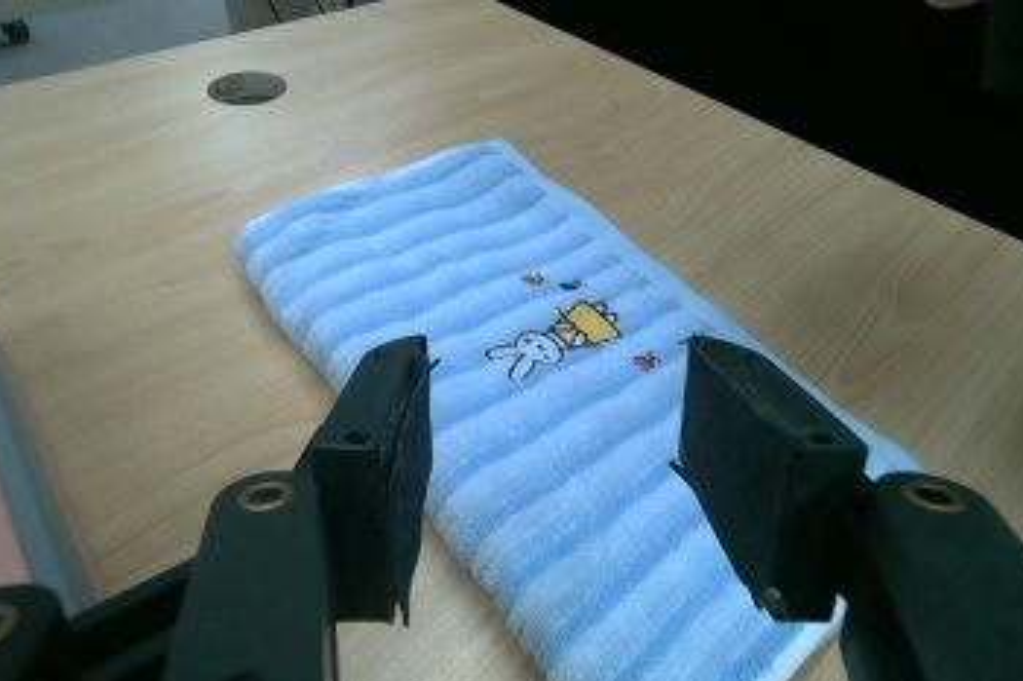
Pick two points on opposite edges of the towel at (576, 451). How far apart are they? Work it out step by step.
Real span ≈ 25.9 cm
Opposite edges: (270, 213), (823, 644)
Span in pixels = √((823 − 270)² + (644 − 213)²) = 701 px
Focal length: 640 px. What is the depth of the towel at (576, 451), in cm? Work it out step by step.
Distance = focal length × real span / span in pixels = 640 × 25.9 / 701 = 23.6 cm
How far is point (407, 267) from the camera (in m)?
0.27
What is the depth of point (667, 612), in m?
0.18
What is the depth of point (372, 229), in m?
0.29
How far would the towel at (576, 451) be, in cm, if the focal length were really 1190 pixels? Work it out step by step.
Distance = focal length × real span / span in pixels = 1190 × 25.9 / 701 = 44.0 cm
